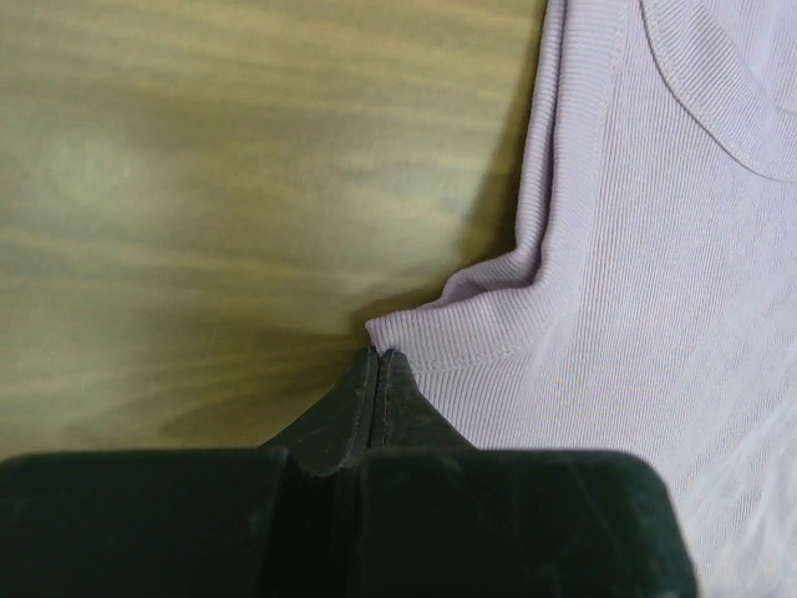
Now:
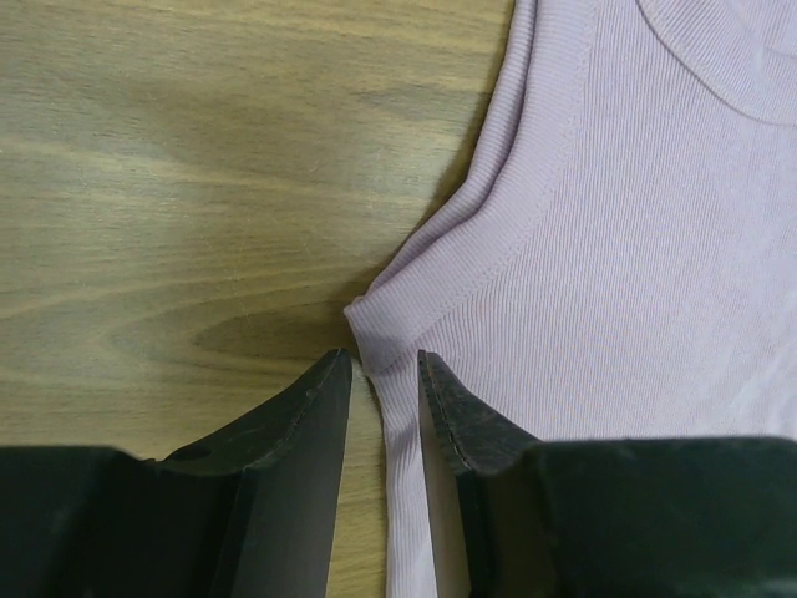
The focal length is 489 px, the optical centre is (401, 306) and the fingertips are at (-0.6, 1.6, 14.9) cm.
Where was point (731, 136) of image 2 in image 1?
[741, 193]
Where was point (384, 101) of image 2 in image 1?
[371, 181]
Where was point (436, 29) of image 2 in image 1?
[428, 107]
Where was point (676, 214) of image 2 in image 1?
[685, 270]
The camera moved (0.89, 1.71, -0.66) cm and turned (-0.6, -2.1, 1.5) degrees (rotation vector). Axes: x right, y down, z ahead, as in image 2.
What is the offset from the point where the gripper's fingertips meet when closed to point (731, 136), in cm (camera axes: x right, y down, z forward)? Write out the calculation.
Same point in image 1: (741, 193)
Lens distortion: small
With the camera's turn undone = (741, 193) rotated by (0.6, 2.1, -1.5) degrees = (766, 175)
Parallax in y = 175 − 136 = 39 px
Pixels from centre = 175 − 306 = -131 px
Depth = (focal length × move down − pixels from centre × move ahead) / parallax = (489 × 1.71 − (-131) × (-0.66)) / 39 = (836.19 − 86.46) / 39 = 749.73 / 39 = 19.2 cm
Right of the camera ≈ 13.1 cm
Down from the camera ≈ -6.8 cm
Offset = (right, down, depth) − fingertips = (13.1, -6.8, 19.2) − (-0.6, 1.6, 14.9) = (13.7, -8.4, 4.3) cm
Between the fingers? no
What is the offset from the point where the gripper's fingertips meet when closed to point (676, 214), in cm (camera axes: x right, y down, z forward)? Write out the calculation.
Same point in image 1: (685, 270)
Lens distortion: small
With the camera's turn undone = (685, 270) rotated by (0.6, 2.1, -1.5) degrees = (709, 256)
Parallax in y = 256 − 214 = 42 px
Pixels from centre = 256 − 306 = -50 px
Depth = (focal length × move down − pixels from centre × move ahead) / parallax = (489 × 1.71 − (-50) × (-0.66)) / 42 = (836.19 − 33) / 42 = 803.19 / 42 = 19.1 cm
Right of the camera ≈ 10.9 cm
Down from the camera ≈ -3.6 cm
Offset = (right, down, depth) − fingertips = (10.9, -3.6, 19.1) − (-0.6, 1.6, 14.9) = (11.5, -5.2, 4.2) cm
Between the fingers? no
